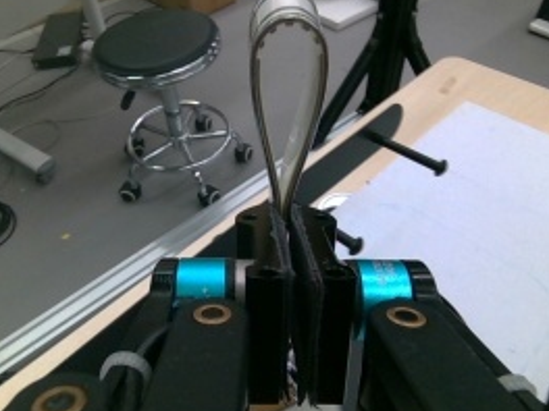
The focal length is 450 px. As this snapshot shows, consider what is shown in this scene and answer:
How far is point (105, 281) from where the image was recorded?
1.171 m

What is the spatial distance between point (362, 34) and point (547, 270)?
5.950 feet

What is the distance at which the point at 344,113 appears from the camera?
5.335 feet

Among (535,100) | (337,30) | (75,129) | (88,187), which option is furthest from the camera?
(337,30)

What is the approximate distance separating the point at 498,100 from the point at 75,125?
1467 mm

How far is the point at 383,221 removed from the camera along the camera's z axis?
0.450 meters

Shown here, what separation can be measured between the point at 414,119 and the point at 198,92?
1.294 m

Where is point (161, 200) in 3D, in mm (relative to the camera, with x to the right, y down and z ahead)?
(-351, -16, 1368)

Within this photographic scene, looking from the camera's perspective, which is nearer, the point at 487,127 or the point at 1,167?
the point at 487,127

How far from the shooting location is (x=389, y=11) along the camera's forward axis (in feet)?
4.414

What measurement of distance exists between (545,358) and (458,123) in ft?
0.940

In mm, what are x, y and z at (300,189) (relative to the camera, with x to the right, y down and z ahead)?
(12, -7, 218)

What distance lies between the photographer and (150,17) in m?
1.199

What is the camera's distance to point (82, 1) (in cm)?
167.9

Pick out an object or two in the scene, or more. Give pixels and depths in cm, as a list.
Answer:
- metal utensil handle (288, 88): 174.5 cm

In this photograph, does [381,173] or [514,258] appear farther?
[381,173]

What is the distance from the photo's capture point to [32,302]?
1.126 m

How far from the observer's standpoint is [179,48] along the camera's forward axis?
108.1 centimetres
